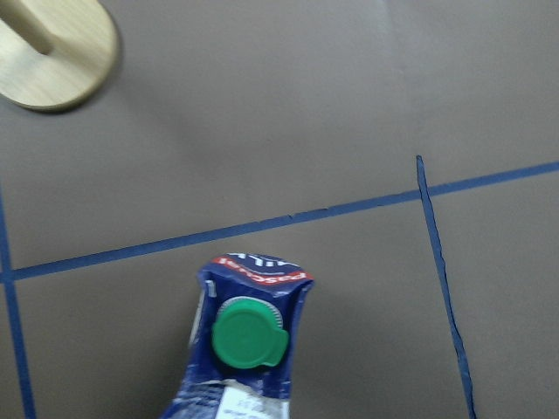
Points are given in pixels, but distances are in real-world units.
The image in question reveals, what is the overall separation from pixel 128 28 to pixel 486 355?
47.3 cm

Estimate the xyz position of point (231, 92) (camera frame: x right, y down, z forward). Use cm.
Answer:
(-4.8, -11.8, 39.9)

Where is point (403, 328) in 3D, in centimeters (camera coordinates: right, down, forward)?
(12.0, 11.3, 39.2)

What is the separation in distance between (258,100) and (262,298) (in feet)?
0.824

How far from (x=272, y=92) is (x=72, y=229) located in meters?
0.230

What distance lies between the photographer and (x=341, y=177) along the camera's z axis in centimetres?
39.9

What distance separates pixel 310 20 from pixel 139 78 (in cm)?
17.9

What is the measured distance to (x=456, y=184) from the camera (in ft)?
1.330

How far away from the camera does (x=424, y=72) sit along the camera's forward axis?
0.412 meters

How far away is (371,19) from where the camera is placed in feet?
1.354

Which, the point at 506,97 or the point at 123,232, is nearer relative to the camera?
the point at 123,232

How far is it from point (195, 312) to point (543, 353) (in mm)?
343

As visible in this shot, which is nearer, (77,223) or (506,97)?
(77,223)

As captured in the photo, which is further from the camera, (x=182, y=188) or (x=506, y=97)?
(x=506, y=97)

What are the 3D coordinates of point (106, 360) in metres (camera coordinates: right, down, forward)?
(-0.159, 0.136, 0.373)

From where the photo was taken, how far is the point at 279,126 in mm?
399

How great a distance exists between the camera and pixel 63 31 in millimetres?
383

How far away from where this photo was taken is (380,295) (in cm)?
39.3

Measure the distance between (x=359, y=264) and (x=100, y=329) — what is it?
25.0 cm

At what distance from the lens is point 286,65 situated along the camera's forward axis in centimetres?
40.4

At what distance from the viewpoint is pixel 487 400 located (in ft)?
1.284
